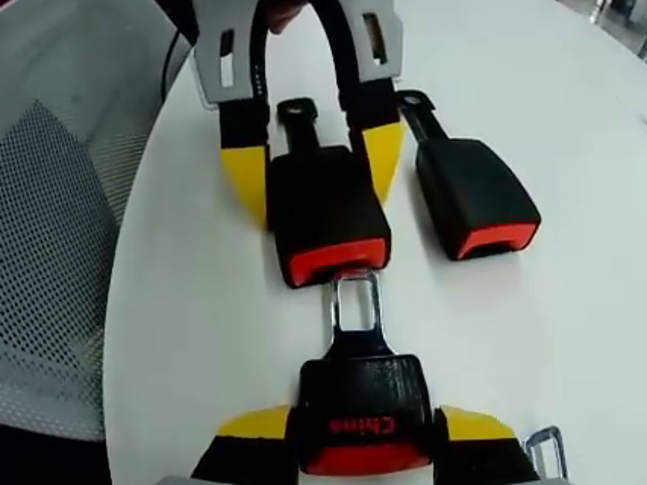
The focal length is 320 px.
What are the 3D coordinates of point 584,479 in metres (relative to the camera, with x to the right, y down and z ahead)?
(0.134, 0.120, 0.089)

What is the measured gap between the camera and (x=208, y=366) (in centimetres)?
13.7

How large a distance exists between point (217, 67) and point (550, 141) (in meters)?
0.260

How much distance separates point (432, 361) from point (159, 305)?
14.2 centimetres

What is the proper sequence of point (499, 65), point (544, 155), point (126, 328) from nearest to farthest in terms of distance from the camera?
1. point (126, 328)
2. point (544, 155)
3. point (499, 65)

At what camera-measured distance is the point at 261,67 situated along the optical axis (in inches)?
5.20

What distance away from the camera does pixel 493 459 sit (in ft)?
0.202

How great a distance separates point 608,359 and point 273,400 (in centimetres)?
19.3

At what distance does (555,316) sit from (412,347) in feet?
0.298

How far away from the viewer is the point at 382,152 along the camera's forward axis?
0.503ft

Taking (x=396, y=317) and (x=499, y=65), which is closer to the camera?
(x=396, y=317)

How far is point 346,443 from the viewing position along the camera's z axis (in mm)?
96

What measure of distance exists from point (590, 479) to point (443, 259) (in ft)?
0.510

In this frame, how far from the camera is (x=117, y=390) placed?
0.419 ft

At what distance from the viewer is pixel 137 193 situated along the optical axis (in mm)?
203

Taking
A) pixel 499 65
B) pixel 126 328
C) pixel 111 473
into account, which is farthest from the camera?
pixel 499 65

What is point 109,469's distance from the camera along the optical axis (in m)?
0.104

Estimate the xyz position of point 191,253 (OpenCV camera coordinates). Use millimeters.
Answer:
(-75, 5, 172)

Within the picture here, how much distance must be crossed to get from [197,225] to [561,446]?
0.235m

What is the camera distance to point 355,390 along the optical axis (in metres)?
0.111

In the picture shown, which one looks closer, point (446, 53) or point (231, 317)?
point (231, 317)

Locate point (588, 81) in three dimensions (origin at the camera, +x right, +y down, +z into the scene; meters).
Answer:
(0.366, -0.249, 0.298)

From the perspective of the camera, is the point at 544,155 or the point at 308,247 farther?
the point at 544,155
